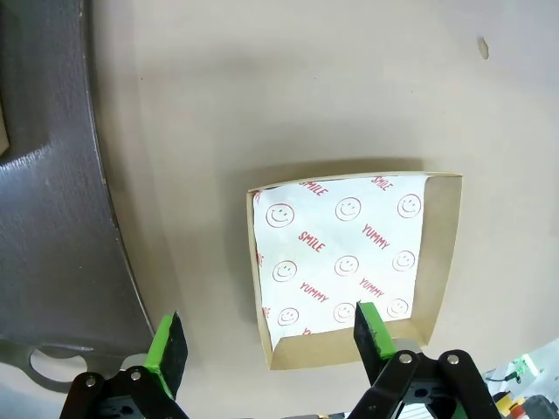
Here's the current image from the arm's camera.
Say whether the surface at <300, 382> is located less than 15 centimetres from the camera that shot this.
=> no
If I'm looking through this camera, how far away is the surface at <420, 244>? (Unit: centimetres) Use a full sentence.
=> Relative to the camera, the surface at <420, 244> sits at a depth of 21.2 centimetres.
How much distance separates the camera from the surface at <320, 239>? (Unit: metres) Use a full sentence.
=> The distance from the camera to the surface at <320, 239> is 0.203 metres.
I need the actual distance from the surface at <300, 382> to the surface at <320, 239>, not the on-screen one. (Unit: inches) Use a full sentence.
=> The vector from the surface at <300, 382> to the surface at <320, 239> has a length of 6.3 inches.
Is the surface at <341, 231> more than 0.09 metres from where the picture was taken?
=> yes
